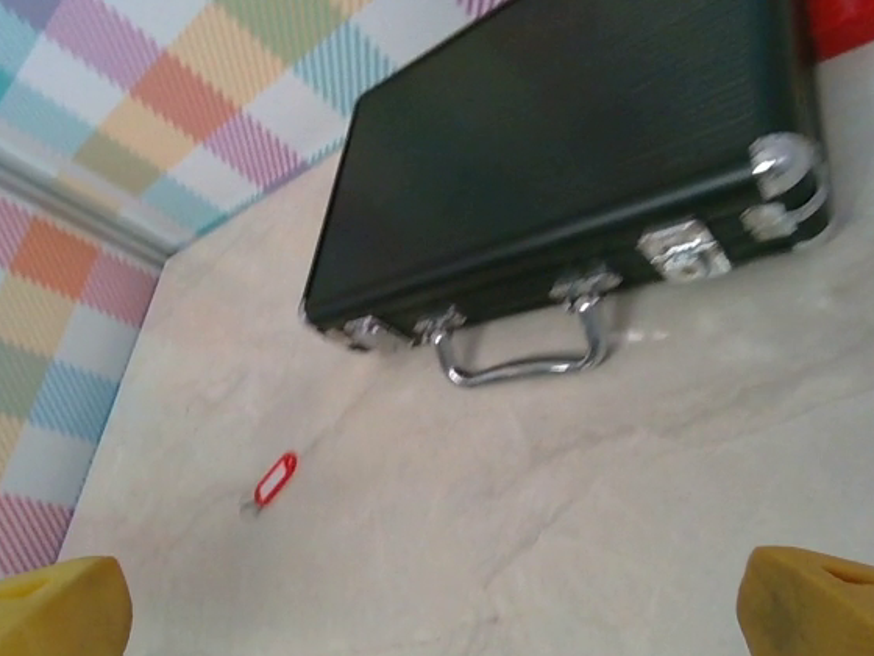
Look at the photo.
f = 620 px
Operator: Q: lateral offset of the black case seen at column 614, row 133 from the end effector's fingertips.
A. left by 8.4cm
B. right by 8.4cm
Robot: B
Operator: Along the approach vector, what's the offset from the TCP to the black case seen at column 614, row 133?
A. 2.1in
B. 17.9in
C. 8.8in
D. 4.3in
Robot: C
